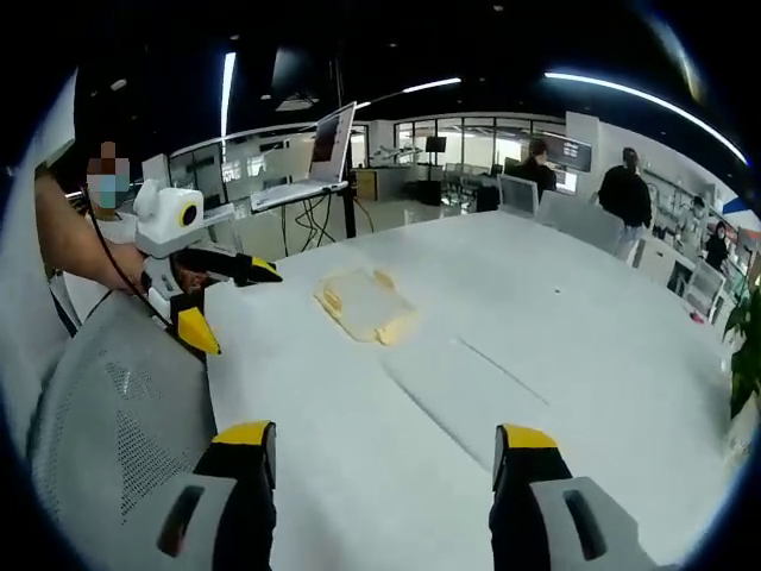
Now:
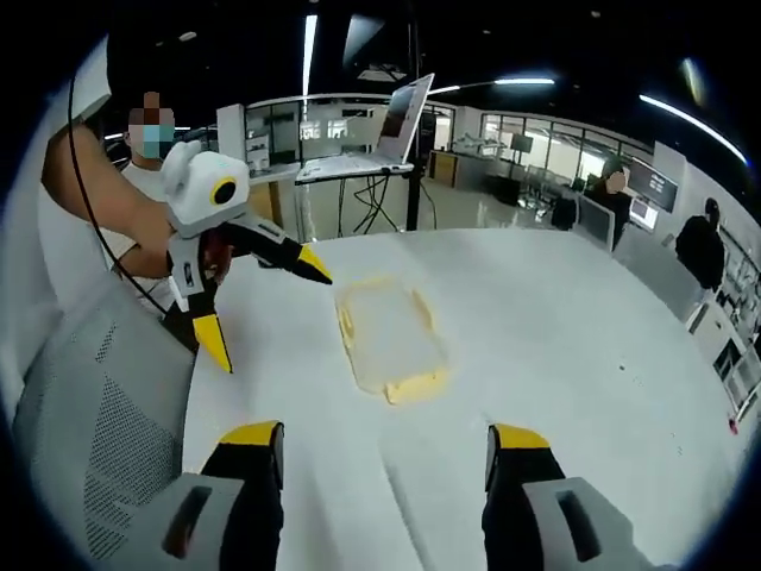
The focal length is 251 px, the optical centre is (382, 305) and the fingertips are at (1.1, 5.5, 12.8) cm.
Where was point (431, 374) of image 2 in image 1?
[405, 316]
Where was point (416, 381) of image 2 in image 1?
[397, 322]
